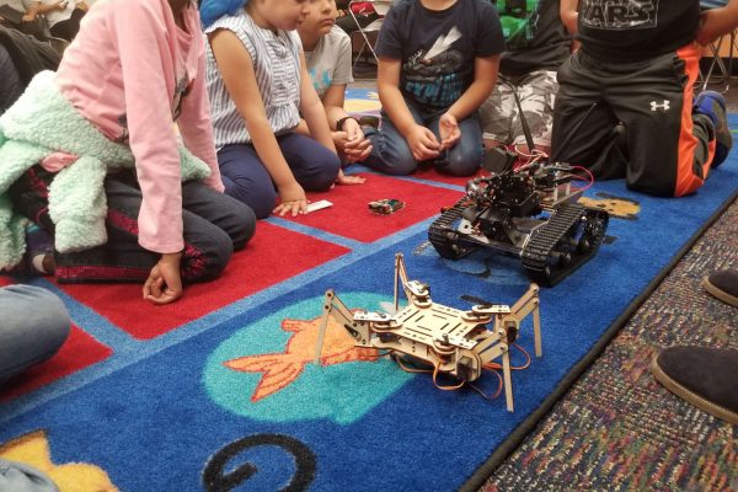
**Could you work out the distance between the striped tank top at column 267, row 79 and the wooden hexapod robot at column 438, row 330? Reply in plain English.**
Straight-line distance, the striped tank top at column 267, row 79 to the wooden hexapod robot at column 438, row 330: 0.83 m.

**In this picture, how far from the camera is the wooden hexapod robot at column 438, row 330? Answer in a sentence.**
The camera is separated from the wooden hexapod robot at column 438, row 330 by 1.13 m.

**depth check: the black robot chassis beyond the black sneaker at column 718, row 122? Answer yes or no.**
no

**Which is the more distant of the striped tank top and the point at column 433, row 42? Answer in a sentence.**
Seen from the camera, of the striped tank top and the point at column 433, row 42 the further one is the point at column 433, row 42.

